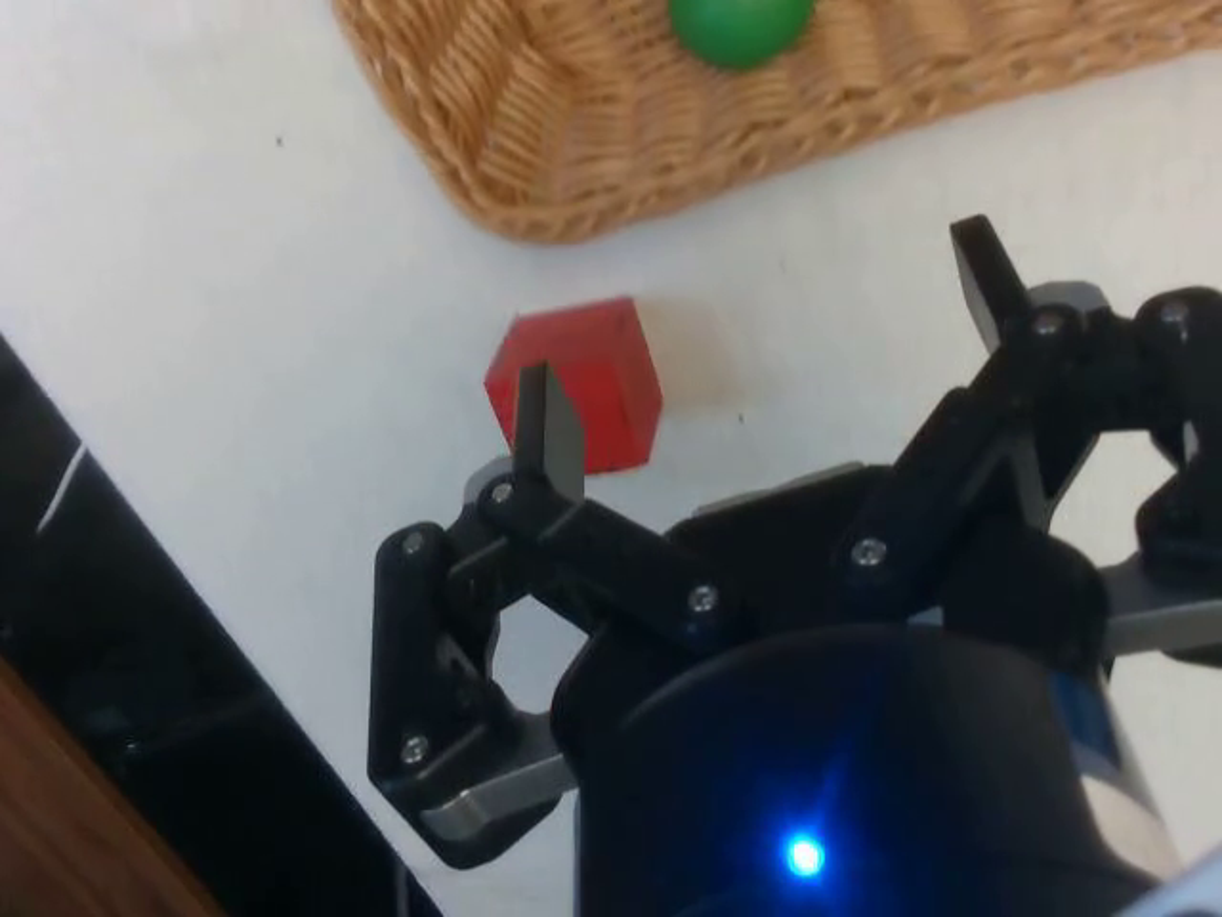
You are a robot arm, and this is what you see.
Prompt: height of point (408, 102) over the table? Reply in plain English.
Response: Point (408, 102) is 5.8 cm above the table.

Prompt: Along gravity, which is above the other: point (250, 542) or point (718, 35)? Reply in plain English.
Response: Of point (250, 542) and point (718, 35), point (718, 35) is higher.

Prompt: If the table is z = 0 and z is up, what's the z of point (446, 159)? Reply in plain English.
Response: Relative to the table, the height of point (446, 159) is 6.1 cm.

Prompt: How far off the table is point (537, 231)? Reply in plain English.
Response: Point (537, 231) is 6.0 cm above the table.

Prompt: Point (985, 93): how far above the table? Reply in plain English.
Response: Relative to the table, the height of point (985, 93) is 6.1 cm.

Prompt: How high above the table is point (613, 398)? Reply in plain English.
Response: Point (613, 398) is 4.9 cm above the table.

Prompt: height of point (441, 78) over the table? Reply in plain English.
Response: Relative to the table, the height of point (441, 78) is 5.1 cm.

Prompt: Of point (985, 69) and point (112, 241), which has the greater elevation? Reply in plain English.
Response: The one that's higher is point (985, 69).

